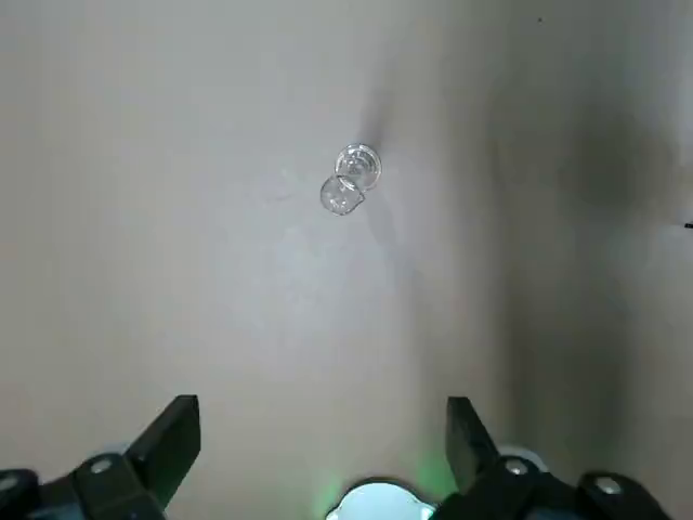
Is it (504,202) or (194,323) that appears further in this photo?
(194,323)

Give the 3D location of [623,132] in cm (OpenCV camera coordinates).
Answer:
(33.6, -16.3, 51.0)

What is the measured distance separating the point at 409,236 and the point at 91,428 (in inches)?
24.43

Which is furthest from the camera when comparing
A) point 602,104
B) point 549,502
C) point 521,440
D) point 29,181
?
point 521,440

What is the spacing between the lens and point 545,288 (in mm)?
577

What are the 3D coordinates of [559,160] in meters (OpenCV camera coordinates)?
(0.265, -0.132, 0.525)

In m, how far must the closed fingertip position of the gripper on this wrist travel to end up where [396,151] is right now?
0.432

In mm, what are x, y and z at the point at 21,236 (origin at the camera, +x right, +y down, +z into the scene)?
(-475, -42, 604)

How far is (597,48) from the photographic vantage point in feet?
1.587

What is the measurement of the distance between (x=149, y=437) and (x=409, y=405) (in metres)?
0.584

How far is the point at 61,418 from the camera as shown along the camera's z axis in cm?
70.2

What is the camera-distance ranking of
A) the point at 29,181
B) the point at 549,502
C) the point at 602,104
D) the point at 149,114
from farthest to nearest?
1. the point at 29,181
2. the point at 149,114
3. the point at 602,104
4. the point at 549,502

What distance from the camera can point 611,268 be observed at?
56.2 centimetres

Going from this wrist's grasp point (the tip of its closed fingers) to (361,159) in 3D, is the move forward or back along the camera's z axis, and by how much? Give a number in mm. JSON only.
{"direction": "forward", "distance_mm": 383}

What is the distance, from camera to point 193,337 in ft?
2.092

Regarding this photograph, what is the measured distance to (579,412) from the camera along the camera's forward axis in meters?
0.632

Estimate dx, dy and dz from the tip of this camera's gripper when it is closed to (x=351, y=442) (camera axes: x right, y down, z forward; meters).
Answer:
(0.013, 0.235, 0.522)

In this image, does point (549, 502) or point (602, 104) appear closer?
point (549, 502)

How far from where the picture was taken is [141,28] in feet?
1.670

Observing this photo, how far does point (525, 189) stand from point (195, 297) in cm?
48.2

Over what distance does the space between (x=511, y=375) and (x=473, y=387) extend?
58 mm

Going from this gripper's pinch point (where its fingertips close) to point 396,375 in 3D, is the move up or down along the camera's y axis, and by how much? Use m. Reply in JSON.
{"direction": "down", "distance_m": 0.115}

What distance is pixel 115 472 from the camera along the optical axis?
0.311 feet

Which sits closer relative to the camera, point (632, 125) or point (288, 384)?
point (632, 125)

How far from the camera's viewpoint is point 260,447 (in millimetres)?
693

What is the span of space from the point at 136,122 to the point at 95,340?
343 mm

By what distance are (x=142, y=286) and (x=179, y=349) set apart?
11.1 cm
